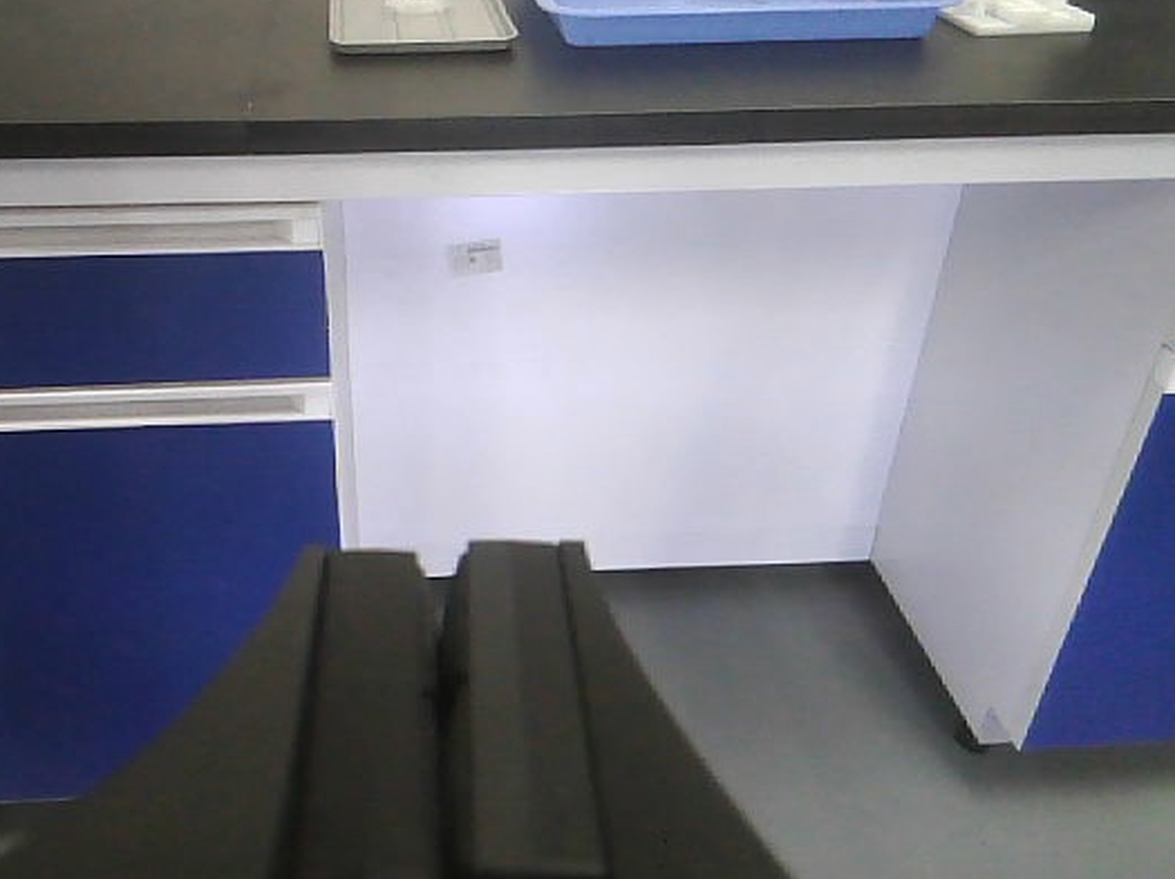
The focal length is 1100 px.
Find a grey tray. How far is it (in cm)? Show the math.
Location: (473, 23)
Opposite edges: (329, 14), (504, 11)
Apparent size = sqrt((504 - 329)^2 + (14 - 11)^2) = 175 px
Actual size: about 14.5 cm
Distance from the camera = focal length * actual size / apparent size = 1100 * 14.5 / 175 = 91.1 cm
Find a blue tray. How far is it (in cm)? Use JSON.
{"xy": [820, 5], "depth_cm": 83.1}
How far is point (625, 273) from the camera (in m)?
1.167
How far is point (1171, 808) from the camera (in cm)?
106.0
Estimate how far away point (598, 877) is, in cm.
6.9
